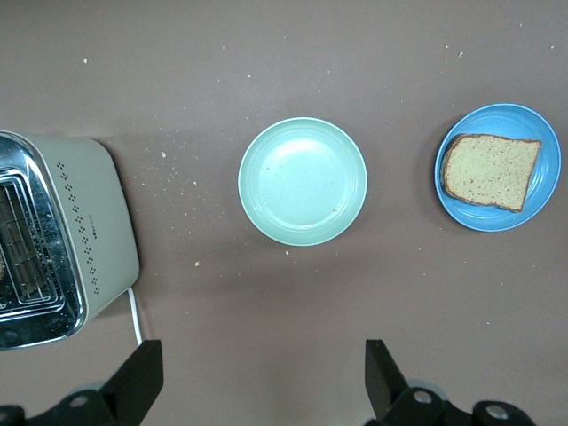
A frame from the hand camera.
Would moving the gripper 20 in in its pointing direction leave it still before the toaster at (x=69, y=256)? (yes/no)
no
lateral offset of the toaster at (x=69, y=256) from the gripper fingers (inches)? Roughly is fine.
left 9 in
